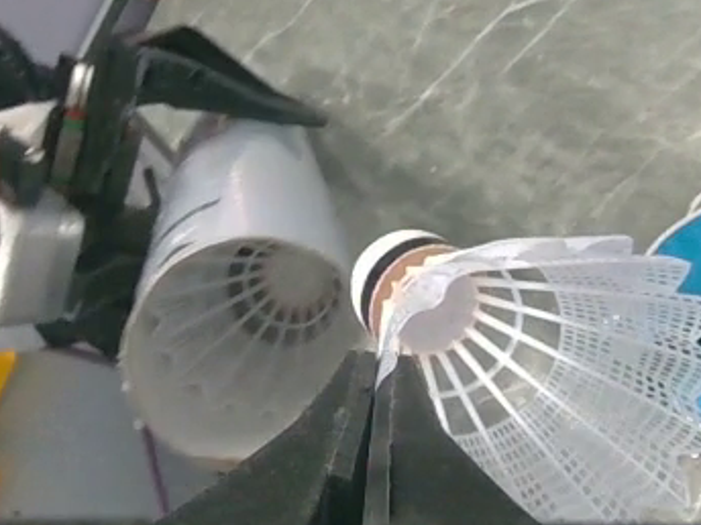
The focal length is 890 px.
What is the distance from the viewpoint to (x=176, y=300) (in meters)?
0.233

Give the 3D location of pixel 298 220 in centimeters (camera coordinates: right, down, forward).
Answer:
(-1.4, -1.2, 24.7)

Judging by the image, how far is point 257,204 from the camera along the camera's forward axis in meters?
0.256

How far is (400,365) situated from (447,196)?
1.265 feet

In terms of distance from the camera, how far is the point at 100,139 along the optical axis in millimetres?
342

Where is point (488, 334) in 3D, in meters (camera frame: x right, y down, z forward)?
(0.026, 0.013, 0.164)

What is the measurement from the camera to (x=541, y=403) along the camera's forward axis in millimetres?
163

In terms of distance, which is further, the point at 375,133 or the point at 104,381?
the point at 104,381

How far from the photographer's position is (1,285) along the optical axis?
0.288m

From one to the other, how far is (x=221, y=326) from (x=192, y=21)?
522 millimetres

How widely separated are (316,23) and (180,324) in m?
0.418

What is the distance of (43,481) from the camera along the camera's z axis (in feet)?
2.486

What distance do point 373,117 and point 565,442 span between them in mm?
419

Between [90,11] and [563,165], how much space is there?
19.55 inches

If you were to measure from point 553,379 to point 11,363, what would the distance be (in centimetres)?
74.0

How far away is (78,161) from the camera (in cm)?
33.7

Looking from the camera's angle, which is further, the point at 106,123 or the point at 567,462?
the point at 106,123

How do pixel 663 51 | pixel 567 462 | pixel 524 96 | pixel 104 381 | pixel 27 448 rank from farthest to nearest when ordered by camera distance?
pixel 27 448, pixel 104 381, pixel 524 96, pixel 663 51, pixel 567 462

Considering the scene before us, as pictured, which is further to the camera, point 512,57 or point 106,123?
point 512,57

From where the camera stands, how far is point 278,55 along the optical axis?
635 millimetres

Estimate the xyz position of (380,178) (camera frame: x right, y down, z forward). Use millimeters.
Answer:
(19, -52, 549)

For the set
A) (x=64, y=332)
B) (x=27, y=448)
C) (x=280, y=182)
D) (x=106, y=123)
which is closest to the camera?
(x=280, y=182)

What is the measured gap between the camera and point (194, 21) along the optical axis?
0.716 m
